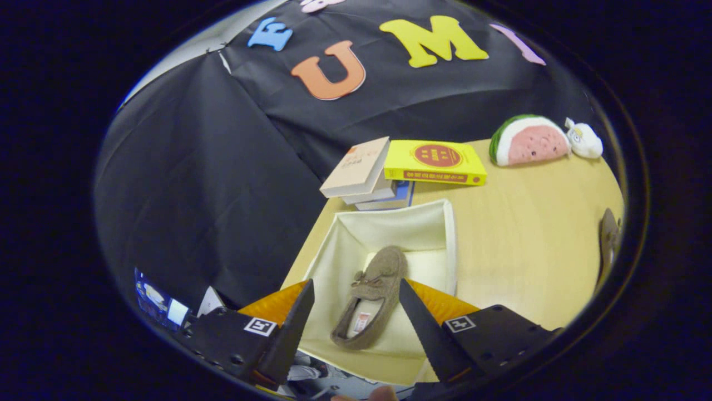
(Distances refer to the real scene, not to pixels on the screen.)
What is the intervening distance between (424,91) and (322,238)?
0.743m

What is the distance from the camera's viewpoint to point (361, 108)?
69.5 cm

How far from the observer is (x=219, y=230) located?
0.656 m

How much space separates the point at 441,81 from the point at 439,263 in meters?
0.726

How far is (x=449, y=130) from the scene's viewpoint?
0.653 metres

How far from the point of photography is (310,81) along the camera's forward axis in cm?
61.5

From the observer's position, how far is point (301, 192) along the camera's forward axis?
0.974 meters

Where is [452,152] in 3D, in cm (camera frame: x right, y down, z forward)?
(26.9, -17.0, 46.1)

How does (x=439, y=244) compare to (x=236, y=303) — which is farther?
(x=236, y=303)

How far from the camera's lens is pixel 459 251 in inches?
12.42

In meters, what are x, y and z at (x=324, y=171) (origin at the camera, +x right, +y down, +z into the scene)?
(-0.214, -0.206, 1.020)

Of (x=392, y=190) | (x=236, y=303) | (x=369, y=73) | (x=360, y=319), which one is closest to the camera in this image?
(x=360, y=319)

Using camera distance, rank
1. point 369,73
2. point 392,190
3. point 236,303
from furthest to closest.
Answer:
point 236,303 → point 369,73 → point 392,190

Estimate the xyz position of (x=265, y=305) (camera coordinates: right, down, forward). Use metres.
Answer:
(-0.064, 0.078, 0.087)

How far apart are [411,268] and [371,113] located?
2.339 feet

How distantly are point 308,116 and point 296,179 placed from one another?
39.8 centimetres

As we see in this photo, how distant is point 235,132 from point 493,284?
3.708 ft

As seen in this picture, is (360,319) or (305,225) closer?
(360,319)

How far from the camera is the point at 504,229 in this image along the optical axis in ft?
0.945

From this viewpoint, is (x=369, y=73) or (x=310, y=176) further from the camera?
(x=310, y=176)

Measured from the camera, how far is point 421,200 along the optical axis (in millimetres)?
478

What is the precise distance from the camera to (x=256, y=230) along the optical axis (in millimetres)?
796

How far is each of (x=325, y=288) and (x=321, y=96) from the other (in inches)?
33.50
